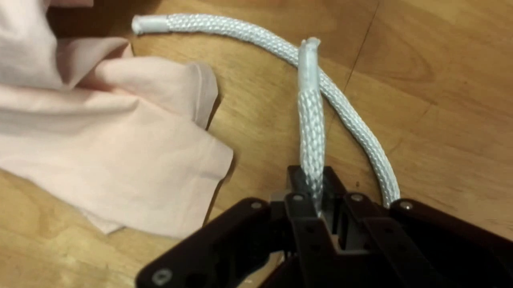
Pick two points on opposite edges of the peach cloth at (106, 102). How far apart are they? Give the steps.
True size ~ 13.2 cm
Opposite edges: (65, 202), (130, 45)
Size in pixels = sqrt((130 - 65)**2 + (202 - 45)**2) = 170 px
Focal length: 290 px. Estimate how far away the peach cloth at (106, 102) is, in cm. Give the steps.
Depth = focal length * true size / size in pixels = 290 * 13.2 / 170 = 22.5 cm
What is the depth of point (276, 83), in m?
0.251
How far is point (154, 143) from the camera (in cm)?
21.0
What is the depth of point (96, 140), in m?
0.217
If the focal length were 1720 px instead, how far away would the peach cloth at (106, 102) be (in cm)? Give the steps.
Depth = focal length * true size / size in pixels = 1720 * 13.2 / 170 = 133.6 cm
